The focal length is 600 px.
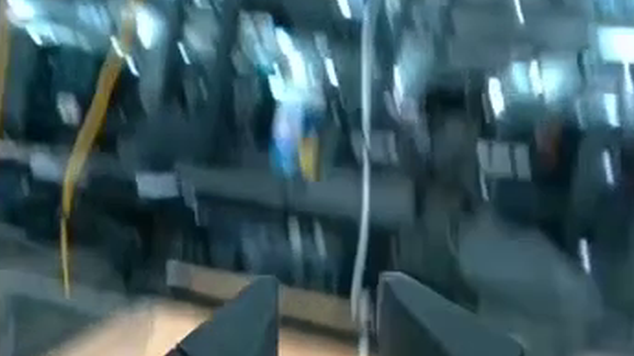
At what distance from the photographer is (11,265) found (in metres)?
3.524

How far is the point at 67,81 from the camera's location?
11.533 feet

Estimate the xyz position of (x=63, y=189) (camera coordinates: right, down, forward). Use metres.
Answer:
(-0.923, 0.043, 2.084)

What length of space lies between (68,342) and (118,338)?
0.199 feet

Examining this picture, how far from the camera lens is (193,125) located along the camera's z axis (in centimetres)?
320.8

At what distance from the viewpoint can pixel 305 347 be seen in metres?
0.739

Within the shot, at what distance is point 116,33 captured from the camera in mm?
3415

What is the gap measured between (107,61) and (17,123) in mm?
753

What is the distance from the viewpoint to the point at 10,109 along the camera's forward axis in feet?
11.734

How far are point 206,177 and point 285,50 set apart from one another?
72.20 inches

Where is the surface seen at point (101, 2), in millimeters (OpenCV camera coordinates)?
(-1270, -1035, 3422)

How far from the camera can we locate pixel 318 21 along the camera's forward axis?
117.23 inches

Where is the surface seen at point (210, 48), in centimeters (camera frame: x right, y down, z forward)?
(-57.2, -68.9, 314.7)

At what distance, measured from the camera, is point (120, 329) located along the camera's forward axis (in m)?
0.687

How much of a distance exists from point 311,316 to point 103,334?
0.923 ft

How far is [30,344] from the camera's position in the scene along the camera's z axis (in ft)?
1.823

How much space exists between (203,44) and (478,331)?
10.595 feet

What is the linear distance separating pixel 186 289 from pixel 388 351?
2.560ft
